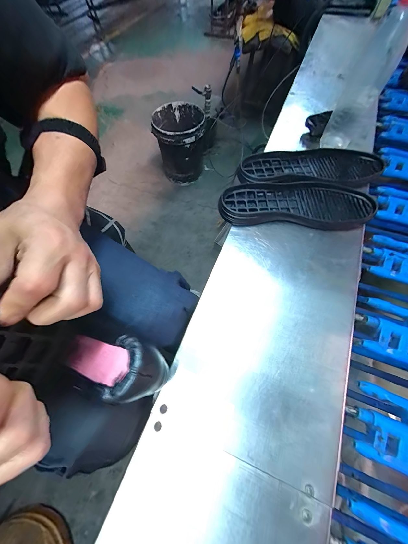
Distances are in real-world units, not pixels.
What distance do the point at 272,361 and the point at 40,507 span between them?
1154 millimetres

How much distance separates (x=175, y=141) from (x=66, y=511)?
1770mm

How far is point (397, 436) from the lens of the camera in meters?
0.268

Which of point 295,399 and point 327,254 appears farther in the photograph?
point 327,254

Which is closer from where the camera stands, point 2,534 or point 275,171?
point 275,171

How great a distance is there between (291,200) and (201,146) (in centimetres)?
122.8

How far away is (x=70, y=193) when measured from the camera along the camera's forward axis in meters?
0.215

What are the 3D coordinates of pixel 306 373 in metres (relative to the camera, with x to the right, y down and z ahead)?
(0.141, 0.140, 0.277)

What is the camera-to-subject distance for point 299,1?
3.492ft

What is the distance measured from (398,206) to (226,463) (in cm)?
56.3

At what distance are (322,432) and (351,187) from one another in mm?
415

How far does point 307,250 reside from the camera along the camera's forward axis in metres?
0.358

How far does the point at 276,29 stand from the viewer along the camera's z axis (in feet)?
4.437

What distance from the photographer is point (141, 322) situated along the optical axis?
267 mm

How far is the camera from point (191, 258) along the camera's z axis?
122.5cm

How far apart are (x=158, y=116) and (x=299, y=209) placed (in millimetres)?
1298

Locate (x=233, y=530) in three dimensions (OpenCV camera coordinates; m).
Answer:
(0.032, 0.281, 0.219)

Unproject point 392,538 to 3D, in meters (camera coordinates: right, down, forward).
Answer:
(0.220, 0.311, 0.236)

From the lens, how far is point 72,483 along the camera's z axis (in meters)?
0.831

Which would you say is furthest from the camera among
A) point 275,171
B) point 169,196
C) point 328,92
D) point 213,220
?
point 169,196

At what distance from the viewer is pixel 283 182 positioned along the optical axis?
1.314 feet

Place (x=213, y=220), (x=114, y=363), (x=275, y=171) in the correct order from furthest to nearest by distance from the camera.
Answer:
(x=213, y=220), (x=275, y=171), (x=114, y=363)

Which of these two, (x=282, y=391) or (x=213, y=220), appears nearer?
(x=282, y=391)
